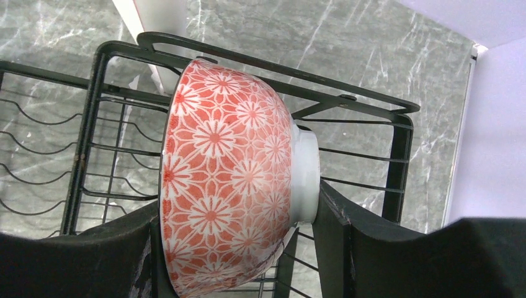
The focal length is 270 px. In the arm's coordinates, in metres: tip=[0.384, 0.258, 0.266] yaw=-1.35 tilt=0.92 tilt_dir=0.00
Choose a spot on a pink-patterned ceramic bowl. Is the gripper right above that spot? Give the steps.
Pink-patterned ceramic bowl: pixel (240, 183)
Where the gripper would land: (257, 181)
Gap right in the image ≈ -0.018 m
Gap up in the image ≈ 0.005 m
Image right, in the arm's axes = (cos(yaw), sin(yaw)) = (cos(-1.35), sin(-1.35)) = (0.219, -0.976)
Image up, in the arm's axes = (-sin(yaw), cos(yaw)) = (0.976, 0.219)
Move = gap right * image right + gap up * image up = -0.018 * (0.219, -0.976) + 0.005 * (0.976, 0.219) = (0.001, 0.019) m
Target = tip + move = (0.384, 0.258) + (0.001, 0.019) = (0.385, 0.277) m
Distance to move = sqrt(0.001^2 + 0.019^2) = 0.019 m
Lined up (within 0.02 m)? 0.019 < 0.02, so yes
